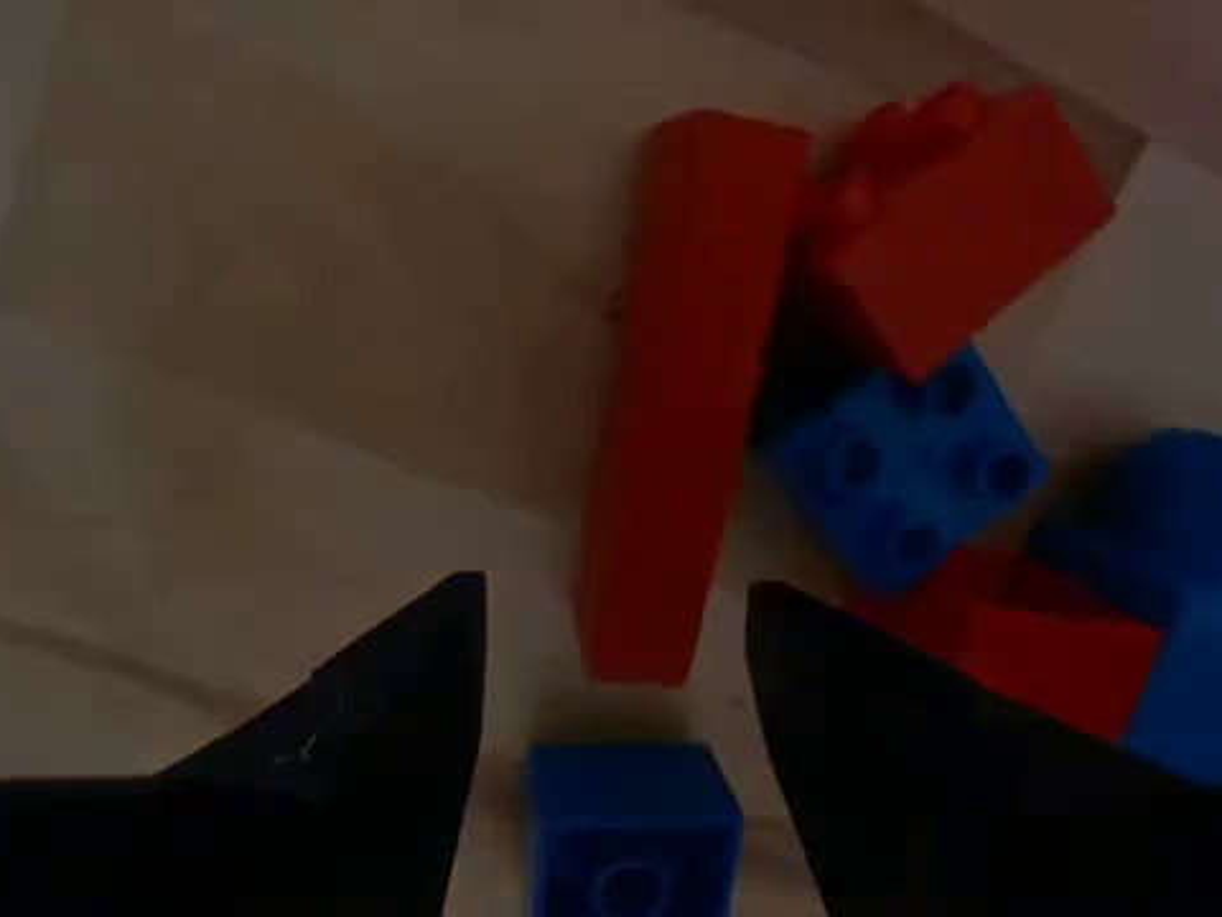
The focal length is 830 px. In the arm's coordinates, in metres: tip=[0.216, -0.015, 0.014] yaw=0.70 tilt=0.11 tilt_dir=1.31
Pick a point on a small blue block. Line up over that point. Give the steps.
Small blue block: pixel (635, 816)
Where the gripper would land: (619, 581)
Offset right in the image ≈ 0.004 m
Offset up in the image ≈ -0.040 m
Image right, in the arm's axes = (cos(yaw), sin(yaw)) = (cos(0.70), sin(0.70)) = (0.765, 0.644)
Image up, in the arm's axes = (-sin(yaw), cos(yaw)) = (-0.644, 0.765)
Move = offset right × image right + offset up × image up = 0.004 × (0.765, 0.644) + (-0.040) × (-0.644, 0.765) = (0.029, -0.028) m
Target = tip + move = (0.216, -0.015) + (0.029, -0.028) = (0.245, -0.043) m
Distance to move = √(0.029² + (-0.028)²) = 0.040 m
Lined up before the move (within 0.02 m)? 0.040 ≥ 0.02, so no
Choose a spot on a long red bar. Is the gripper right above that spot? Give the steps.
Long red bar: pixel (673, 396)
Where the gripper would land: (619, 581)
Offset right in the image ≈ 0.006 m
Offset up in the image ≈ 0.026 m
Image right, in the arm's axes = (cos(yaw), sin(yaw)) = (cos(0.70), sin(0.70)) = (0.765, 0.644)
Image up, in the arm's axes = (-sin(yaw), cos(yaw)) = (-0.644, 0.765)
Move = offset right × image right + offset up × image up = 0.006 × (0.765, 0.644) + 0.026 × (-0.644, 0.765) = (-0.012, 0.024) m
Target = tip + move = (0.216, -0.015) + (-0.012, 0.024) = (0.204, 0.009) m
Distance to move = √((-0.012)² + 0.024²) = 0.027 m
Lined up (within 0.02 m)? 0.027 ≥ 0.02, so no
